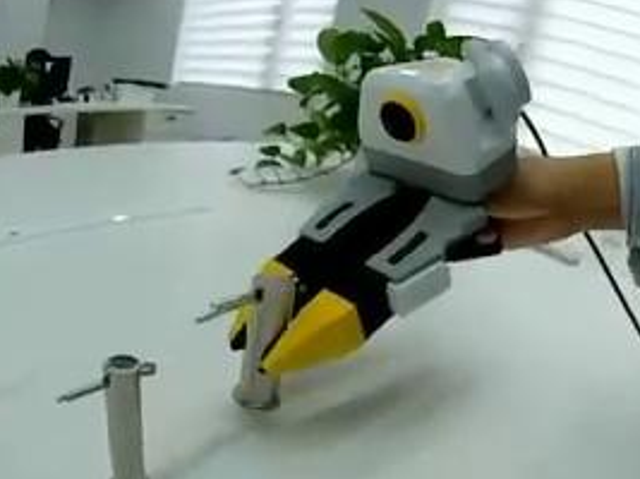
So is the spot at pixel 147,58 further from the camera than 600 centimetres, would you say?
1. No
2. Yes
1
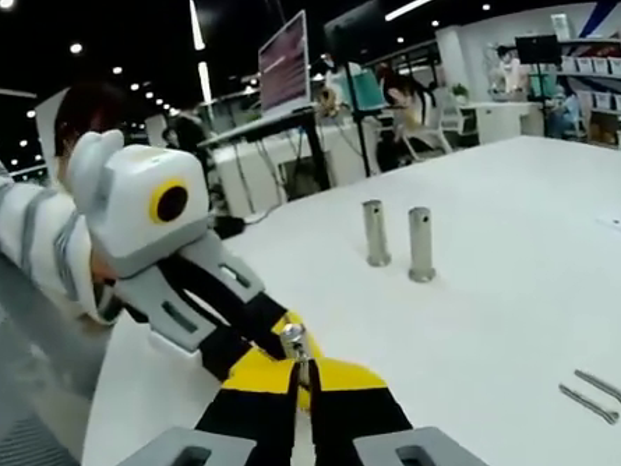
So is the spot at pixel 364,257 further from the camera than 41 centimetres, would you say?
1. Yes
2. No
2
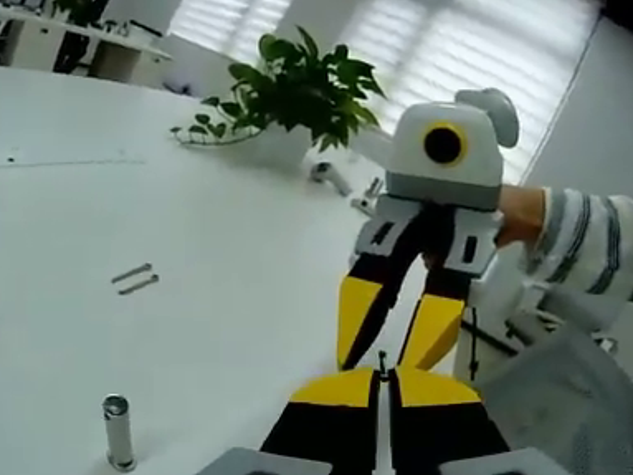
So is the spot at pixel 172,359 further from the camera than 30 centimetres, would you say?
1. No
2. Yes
1
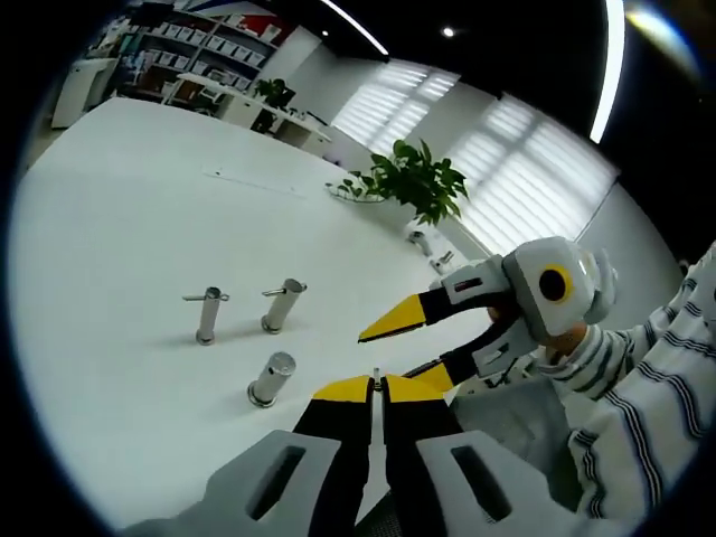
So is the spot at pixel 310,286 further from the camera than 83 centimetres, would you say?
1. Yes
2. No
2
